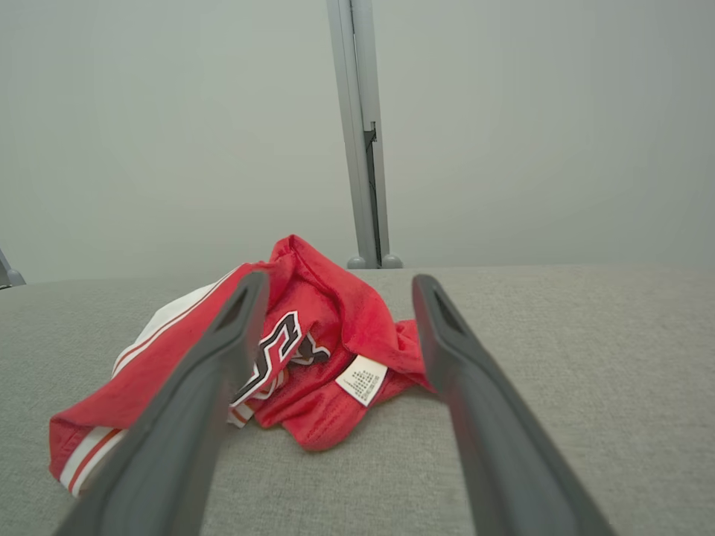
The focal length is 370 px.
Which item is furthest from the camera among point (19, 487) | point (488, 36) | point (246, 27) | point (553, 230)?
point (553, 230)

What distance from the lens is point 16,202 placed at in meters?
0.815

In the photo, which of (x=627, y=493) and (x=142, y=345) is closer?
(x=627, y=493)

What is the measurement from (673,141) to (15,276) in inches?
58.27

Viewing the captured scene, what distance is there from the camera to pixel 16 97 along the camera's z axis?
27.11 inches

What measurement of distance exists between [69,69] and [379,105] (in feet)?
1.954

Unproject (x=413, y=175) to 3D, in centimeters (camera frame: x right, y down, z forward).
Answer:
(9.9, -16.5, 64.4)

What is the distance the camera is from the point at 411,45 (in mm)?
549

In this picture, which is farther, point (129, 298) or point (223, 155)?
point (223, 155)

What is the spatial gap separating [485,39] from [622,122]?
24.5 cm

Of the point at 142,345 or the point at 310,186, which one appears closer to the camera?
the point at 142,345

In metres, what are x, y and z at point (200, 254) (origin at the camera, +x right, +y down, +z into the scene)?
(-0.349, -0.031, 0.792)

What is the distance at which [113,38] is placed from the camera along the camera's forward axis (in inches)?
24.01

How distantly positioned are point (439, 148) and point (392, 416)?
1.629 feet

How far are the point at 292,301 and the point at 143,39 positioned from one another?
644 millimetres

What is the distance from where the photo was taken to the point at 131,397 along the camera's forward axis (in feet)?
0.652

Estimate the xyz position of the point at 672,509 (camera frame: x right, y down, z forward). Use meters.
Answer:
(0.155, 0.119, 0.174)

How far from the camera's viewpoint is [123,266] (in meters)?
0.850

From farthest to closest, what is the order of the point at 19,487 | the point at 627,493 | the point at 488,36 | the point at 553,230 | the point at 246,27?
the point at 553,230, the point at 246,27, the point at 488,36, the point at 19,487, the point at 627,493

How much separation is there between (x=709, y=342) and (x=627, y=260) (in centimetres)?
43.5

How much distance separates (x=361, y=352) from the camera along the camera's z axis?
0.819ft

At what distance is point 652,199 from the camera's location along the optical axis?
594mm

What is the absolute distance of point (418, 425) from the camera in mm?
230
